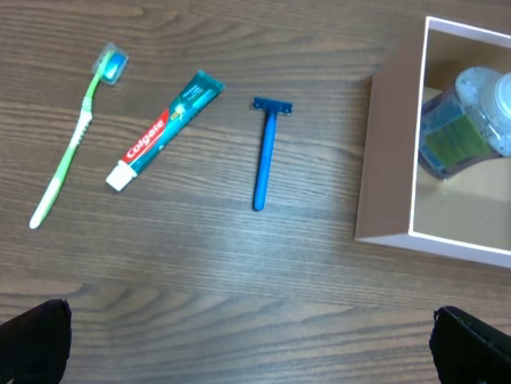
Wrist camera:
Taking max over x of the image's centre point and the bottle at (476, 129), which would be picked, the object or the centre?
The object
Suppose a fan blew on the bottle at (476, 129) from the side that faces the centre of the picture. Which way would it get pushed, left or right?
Right
